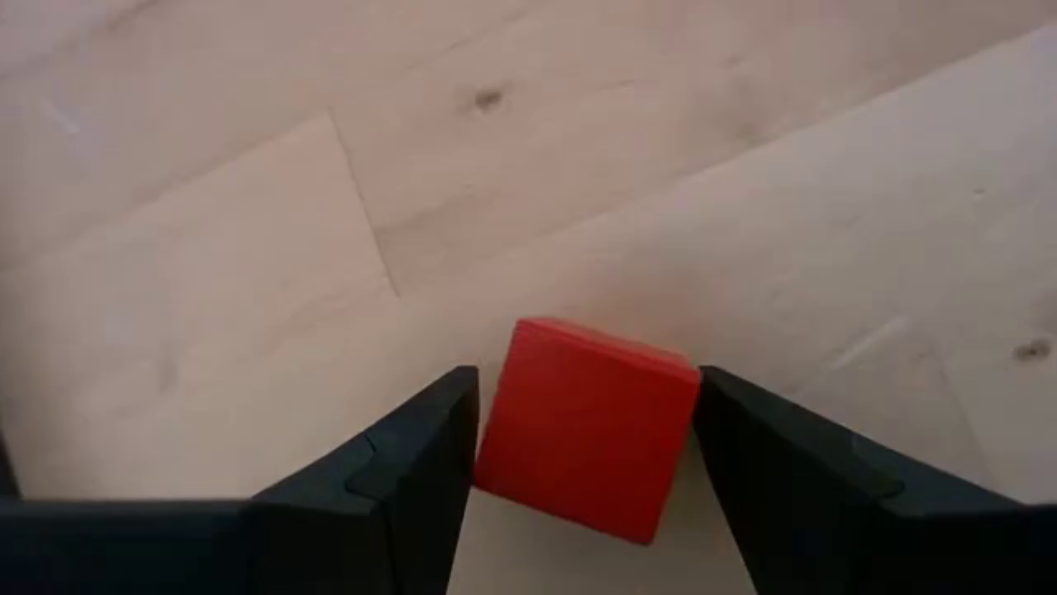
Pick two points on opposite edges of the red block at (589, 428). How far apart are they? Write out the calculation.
Physical span ≈ 3.0 cm
Edges: (492, 399), (681, 456)
Span in pixels = √((681 − 492)² + (456 − 399)²) = 197 px
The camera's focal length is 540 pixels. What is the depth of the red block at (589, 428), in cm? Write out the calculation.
Distance from the camera = focal length × physical span ÷ span in pixels = 540 × 3.0 ÷ 197 = 8.2 cm
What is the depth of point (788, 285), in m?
0.103
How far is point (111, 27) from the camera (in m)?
0.127
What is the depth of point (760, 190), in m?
0.104
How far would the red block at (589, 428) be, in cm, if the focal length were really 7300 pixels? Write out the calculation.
Distance from the camera = focal length × physical span ÷ span in pixels = 7300 × 3.0 ÷ 197 = 111.2 cm
